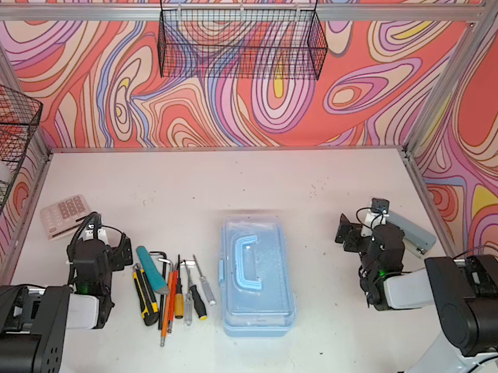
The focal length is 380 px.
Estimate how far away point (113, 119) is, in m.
1.193
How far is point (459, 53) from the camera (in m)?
1.007
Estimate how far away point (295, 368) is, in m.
0.818
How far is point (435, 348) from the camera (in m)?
0.584
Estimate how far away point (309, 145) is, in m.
1.272
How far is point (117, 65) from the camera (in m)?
1.056
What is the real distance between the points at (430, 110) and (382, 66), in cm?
22.5
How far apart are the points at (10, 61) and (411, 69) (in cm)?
109.9
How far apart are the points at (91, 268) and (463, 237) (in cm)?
94.9
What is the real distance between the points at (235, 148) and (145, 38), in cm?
45.3
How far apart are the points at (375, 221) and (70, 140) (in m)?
0.940
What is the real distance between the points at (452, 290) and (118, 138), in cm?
100.7
